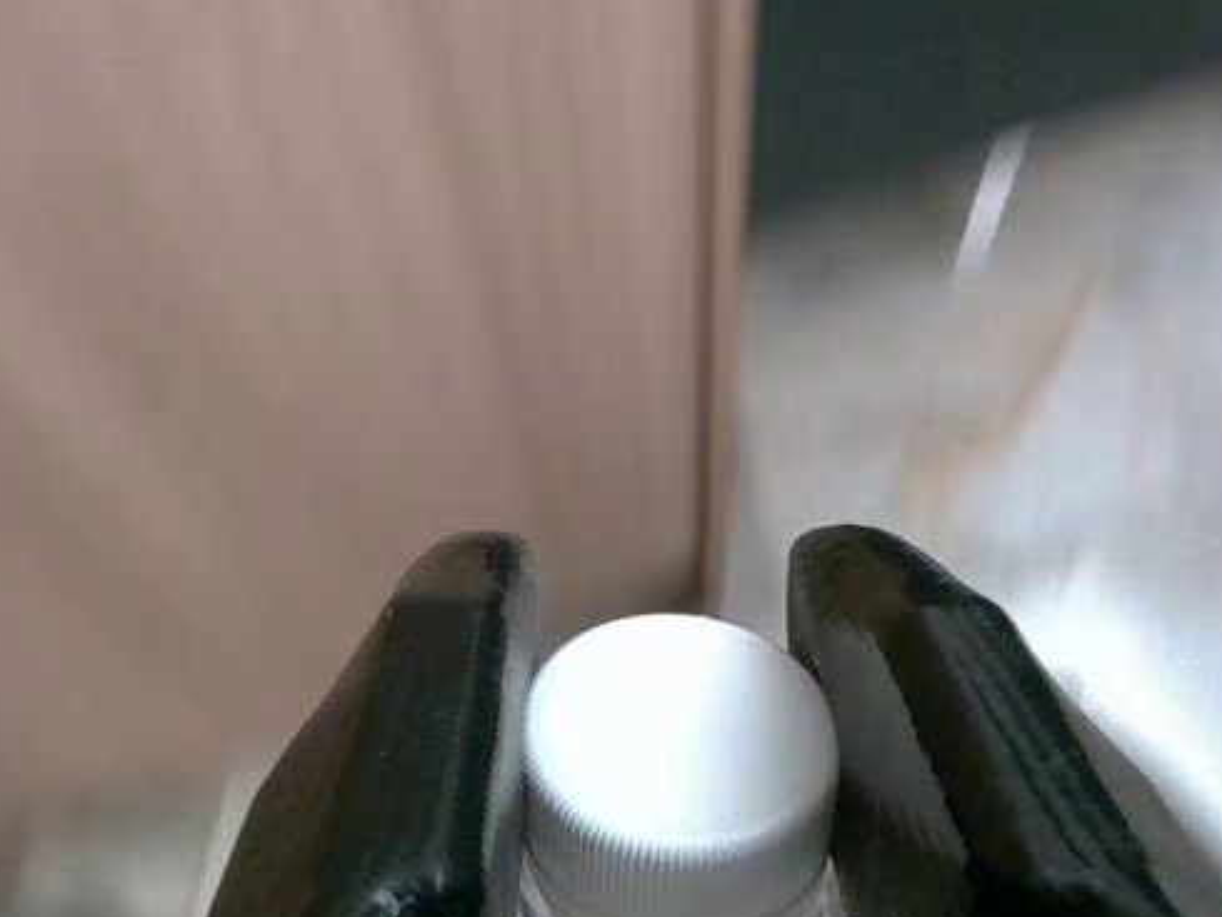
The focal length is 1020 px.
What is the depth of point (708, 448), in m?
0.594
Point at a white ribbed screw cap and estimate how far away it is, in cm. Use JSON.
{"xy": [675, 735], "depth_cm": 8.2}
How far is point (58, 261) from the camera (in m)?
0.337
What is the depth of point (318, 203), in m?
0.360
